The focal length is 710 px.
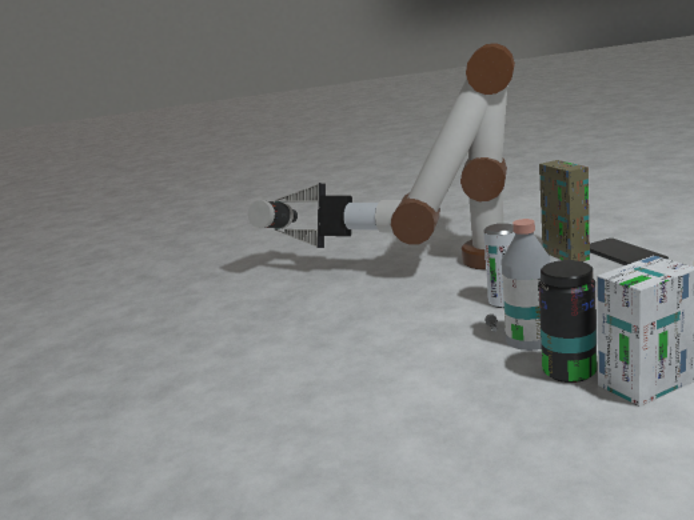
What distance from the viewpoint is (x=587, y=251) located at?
1329mm

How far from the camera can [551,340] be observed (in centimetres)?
92.2

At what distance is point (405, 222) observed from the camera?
1299mm

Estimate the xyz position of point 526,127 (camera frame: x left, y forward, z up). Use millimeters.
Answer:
(-678, 2699, 503)

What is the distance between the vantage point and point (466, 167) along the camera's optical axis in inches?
51.35

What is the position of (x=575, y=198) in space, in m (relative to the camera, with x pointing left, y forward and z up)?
(-0.413, 1.288, 0.112)

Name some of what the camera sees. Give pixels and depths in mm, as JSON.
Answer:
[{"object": "bottle", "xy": [271, 215], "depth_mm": 1412}, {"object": "box", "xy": [565, 210], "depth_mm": 1304}]

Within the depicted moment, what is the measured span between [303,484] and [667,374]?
1.515 ft

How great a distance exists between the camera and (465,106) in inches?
49.81

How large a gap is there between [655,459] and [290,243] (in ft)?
3.501

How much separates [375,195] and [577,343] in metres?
1.168

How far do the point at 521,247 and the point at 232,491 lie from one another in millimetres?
506

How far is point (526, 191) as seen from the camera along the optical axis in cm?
184.8

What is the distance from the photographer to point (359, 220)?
136.2cm

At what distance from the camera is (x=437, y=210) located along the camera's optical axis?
1318 millimetres
